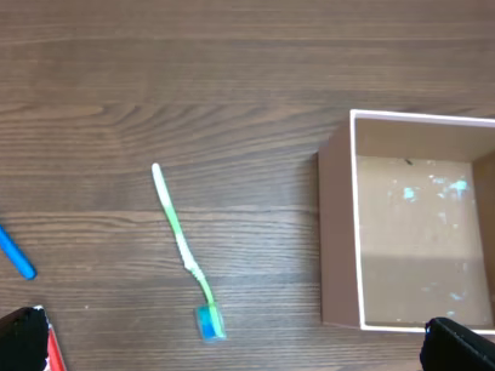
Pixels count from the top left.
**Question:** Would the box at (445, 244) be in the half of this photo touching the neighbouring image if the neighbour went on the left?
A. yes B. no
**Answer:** B. no

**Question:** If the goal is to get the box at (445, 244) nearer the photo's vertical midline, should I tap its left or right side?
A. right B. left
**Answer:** A. right

